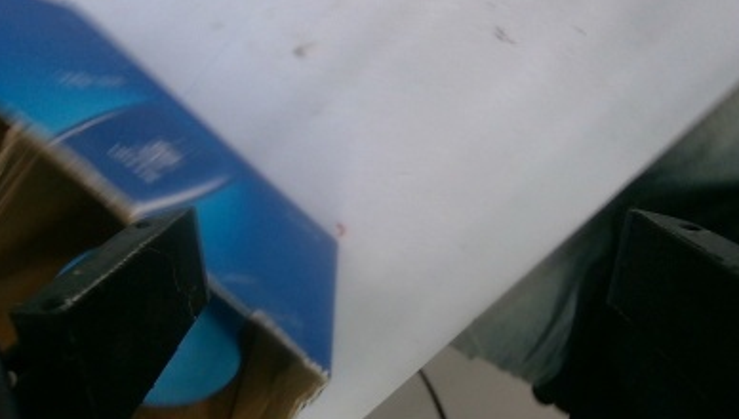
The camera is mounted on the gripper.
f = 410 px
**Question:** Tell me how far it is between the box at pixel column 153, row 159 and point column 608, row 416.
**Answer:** Around 477 mm.

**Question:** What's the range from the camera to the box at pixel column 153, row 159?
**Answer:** Around 198 mm.

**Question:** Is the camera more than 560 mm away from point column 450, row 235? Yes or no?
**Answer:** No.

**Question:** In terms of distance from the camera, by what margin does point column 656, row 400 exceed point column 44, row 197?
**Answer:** Around 189 mm.

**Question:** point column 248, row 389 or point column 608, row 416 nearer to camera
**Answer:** Point column 248, row 389.

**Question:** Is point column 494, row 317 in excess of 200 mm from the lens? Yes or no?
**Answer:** Yes.

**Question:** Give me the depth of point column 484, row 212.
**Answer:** Around 334 mm.

